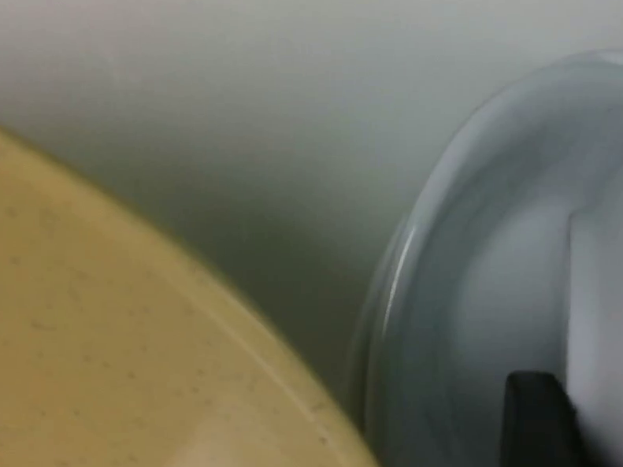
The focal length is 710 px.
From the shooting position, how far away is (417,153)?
0.17 m

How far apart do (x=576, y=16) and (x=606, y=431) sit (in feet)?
0.39

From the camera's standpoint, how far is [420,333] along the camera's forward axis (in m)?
0.15

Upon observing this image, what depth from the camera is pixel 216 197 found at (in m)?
0.16

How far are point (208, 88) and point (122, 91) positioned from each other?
0.02 meters

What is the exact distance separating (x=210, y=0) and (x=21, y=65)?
0.04m

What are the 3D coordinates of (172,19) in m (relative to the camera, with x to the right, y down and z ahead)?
(-0.029, -0.045, 0.154)

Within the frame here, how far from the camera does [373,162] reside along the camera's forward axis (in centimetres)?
16.5

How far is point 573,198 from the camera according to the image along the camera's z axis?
16.2 cm

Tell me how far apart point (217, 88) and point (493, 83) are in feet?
0.22

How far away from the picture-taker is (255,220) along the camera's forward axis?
6.28 inches

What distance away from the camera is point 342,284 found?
163 millimetres

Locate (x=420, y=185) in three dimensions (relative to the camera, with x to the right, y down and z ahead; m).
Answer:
(0.026, -0.011, 0.167)

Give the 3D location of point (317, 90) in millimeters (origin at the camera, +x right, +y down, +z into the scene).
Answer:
(1, -33, 162)

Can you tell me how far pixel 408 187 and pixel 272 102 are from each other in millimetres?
37

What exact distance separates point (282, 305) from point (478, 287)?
45 mm

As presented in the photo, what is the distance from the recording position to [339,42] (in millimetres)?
163

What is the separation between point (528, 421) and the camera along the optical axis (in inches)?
3.89
